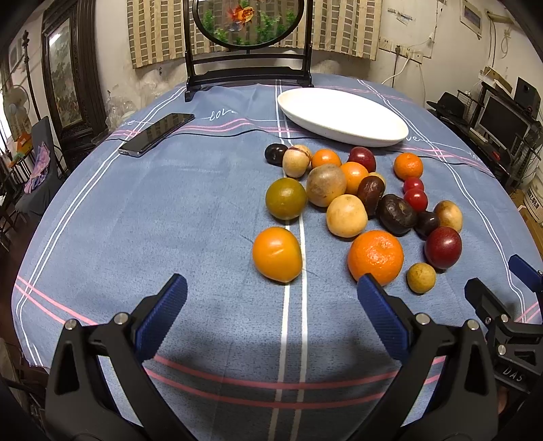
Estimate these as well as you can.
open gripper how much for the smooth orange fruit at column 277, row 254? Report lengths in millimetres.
35 millimetres
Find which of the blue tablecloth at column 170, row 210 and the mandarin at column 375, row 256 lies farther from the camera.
the blue tablecloth
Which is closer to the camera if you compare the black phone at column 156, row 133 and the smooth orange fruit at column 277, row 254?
the smooth orange fruit
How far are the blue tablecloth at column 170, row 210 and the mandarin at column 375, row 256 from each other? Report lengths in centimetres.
20.1 centimetres
